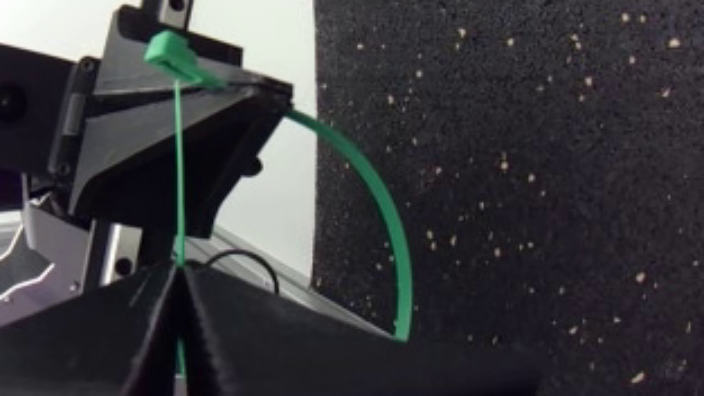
### What is the depth value of point (221, 75)? Give it in centimetres.
Around 10.6 cm.

### From where the camera stands, is point (412, 77) or point (48, 111) closer?
Point (48, 111).

### From where this photo was taken, how far away is point (203, 28)? Give it in centimetres.
Around 64.0 cm.

### Depth estimate for point (79, 248), please. Give it in centimetres.
Around 23.1 cm.

### Say the depth of point (486, 109). Give it in centimetres.
Around 32.8 cm.

### Work out how far point (430, 41) is from the camera's viewpoint. Give it in centimetres.
Around 35.2 cm.

### I want to know how far point (79, 248) is from point (221, 75). Give it in centimetres.
Around 17.3 cm.

### Distance, point (203, 28) to point (48, 111)? Give it in centimetres.
Around 52.2 cm.

